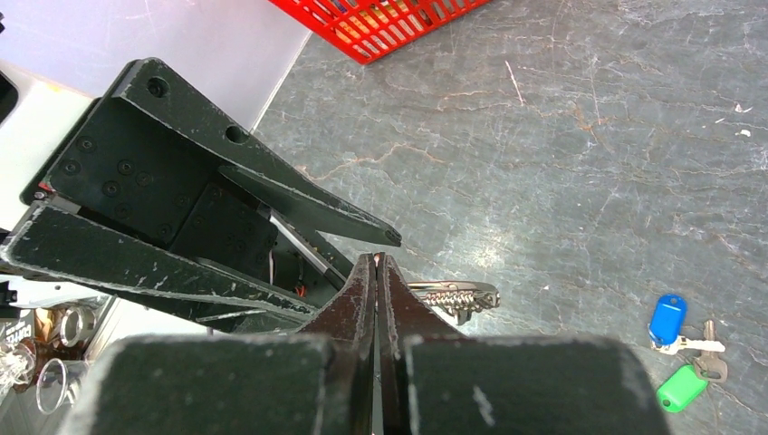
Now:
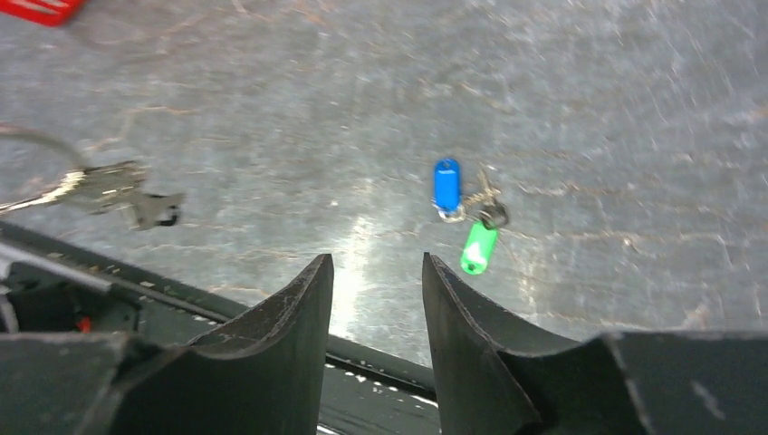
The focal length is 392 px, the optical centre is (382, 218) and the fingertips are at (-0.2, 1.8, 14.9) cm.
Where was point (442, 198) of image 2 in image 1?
[659, 329]
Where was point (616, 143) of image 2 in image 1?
out of view
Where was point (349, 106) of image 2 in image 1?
[592, 212]
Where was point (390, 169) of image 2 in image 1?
[613, 281]
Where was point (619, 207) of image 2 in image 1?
out of view
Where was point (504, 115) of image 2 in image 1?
[756, 280]
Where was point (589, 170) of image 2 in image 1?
out of view
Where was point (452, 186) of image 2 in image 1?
[673, 322]
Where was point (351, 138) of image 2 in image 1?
[584, 240]
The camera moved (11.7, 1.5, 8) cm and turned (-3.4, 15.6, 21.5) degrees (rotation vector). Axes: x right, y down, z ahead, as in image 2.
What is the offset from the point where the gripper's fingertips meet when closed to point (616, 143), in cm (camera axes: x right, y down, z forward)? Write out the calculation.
Match in image 1: out of view, so can't triangulate
Depth by eye ~ 31.4 cm
Right of the camera ~ 19.0 cm
Down from the camera ~ -6.1 cm
From the fingertips = (right, down, depth) - fingertips = (19.0, -6.1, 31.4) - (-0.2, 1.8, 14.9) = (19.2, -7.9, 16.5) cm
Between the fingers? no
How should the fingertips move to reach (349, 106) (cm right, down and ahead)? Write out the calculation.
Match in image 1: (592, 212)
Lens distortion: small
Corrected for the turn = (592, 212) rotated by (3.4, -15.6, -21.5) degrees = (454, 139)
Disparity in x = 454 - 349 = 105 px
Pixels from centre = 454 - 382 = 72 px
Depth = (focal length * move right - pixels from centre * move ahead) / disparity = (392 * 11.7 - 72 * 8) / 105 = (4586.4 - 576) / 105 = 4010.4 / 105 = 38.2 cm
Right of the camera = (x - centre x) * depth / focal length = (349 - 382) * 38.2 / 392 = -3.2 cm
Down from the camera = (y - centre y) * depth / focal length = (106 - 218) * 38.2 / 392 = -10.9 cm
From the fingertips = (right, down, depth) - fingertips = (-3.2, -10.9, 38.2) - (-0.2, 1.8, 14.9) = (-3.0, -12.7, 23.3) cm
Between the fingers? no
